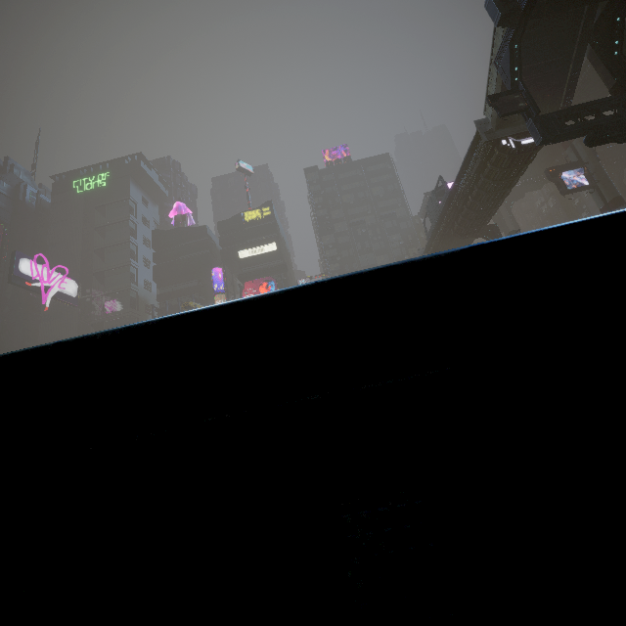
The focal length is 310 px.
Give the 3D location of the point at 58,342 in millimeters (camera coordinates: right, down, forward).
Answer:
(-855, 100, 1051)

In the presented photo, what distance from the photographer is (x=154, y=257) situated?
6375 cm

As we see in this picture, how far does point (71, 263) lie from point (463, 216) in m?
81.0

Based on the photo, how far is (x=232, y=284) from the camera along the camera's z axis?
6500 cm

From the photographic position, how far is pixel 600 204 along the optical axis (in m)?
32.3

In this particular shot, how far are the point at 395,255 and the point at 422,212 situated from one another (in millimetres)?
8806

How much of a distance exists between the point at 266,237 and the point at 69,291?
143ft

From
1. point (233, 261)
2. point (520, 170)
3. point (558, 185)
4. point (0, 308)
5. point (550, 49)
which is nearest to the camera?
point (550, 49)

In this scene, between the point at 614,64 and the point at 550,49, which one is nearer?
the point at 614,64

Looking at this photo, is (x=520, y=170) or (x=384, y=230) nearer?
(x=520, y=170)

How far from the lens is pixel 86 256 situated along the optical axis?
71.5 m

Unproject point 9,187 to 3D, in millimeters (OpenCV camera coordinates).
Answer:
(-75988, -31447, 78312)

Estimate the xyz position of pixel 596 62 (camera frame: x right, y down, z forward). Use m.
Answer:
(16.92, -14.99, 18.70)

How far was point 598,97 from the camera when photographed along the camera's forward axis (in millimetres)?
35219

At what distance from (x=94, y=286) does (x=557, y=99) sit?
3176 inches

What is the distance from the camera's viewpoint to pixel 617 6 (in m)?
16.3

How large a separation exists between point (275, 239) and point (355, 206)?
1737 centimetres

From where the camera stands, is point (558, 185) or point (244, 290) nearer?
point (558, 185)

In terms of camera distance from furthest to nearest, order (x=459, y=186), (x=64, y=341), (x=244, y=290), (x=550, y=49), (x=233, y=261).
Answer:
(x=233, y=261) > (x=244, y=290) > (x=459, y=186) > (x=550, y=49) > (x=64, y=341)

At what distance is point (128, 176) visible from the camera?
7712cm

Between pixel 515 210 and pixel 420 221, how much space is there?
29.8 m

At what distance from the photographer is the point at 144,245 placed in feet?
251

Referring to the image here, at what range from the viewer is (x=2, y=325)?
6888 centimetres
